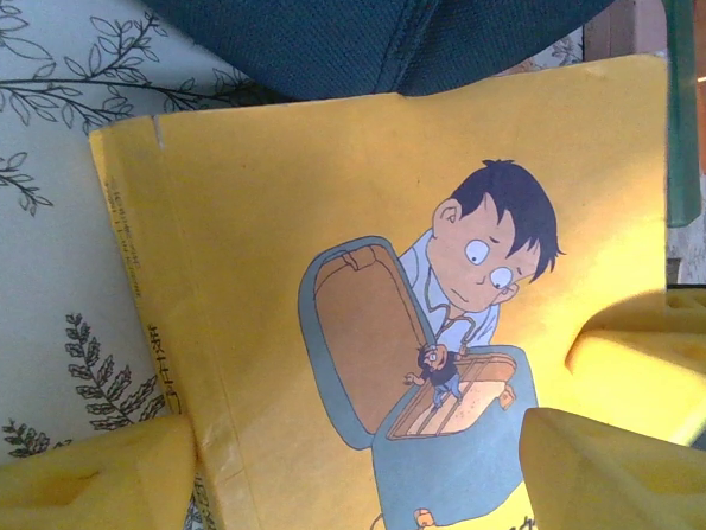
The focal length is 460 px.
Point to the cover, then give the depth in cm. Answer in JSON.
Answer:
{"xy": [322, 195], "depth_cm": 10.8}

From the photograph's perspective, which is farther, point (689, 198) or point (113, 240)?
point (689, 198)

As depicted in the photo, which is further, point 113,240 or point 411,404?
point 411,404

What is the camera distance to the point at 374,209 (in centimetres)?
11.5

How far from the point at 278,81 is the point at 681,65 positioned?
1.282 feet

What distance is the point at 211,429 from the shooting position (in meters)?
0.096

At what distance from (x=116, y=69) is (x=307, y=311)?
65mm

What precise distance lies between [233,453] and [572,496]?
6.6 cm

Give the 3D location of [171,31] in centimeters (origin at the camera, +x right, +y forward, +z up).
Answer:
(-4.0, 10.2, 5.2)

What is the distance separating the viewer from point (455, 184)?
124mm

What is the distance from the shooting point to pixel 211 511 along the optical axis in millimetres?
101

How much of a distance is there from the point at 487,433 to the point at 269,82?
11.5cm

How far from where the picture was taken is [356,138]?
0.110 metres

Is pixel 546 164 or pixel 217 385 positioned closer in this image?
pixel 217 385

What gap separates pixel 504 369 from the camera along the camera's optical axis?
140 millimetres

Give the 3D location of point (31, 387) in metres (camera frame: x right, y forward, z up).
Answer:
(-0.059, 0.083, -0.022)

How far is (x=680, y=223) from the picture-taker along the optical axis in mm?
367

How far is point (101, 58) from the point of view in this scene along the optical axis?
9.2 cm
